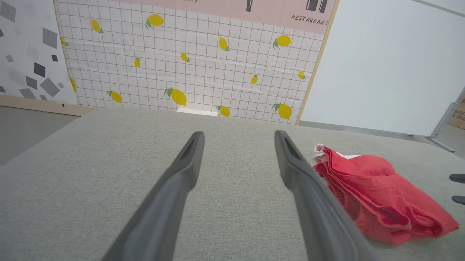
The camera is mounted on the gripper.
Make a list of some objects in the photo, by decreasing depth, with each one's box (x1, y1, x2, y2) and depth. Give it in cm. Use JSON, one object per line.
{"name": "whiteboard", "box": [301, 0, 465, 136], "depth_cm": 99.3}
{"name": "red cloth", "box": [314, 146, 459, 244], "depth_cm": 19.2}

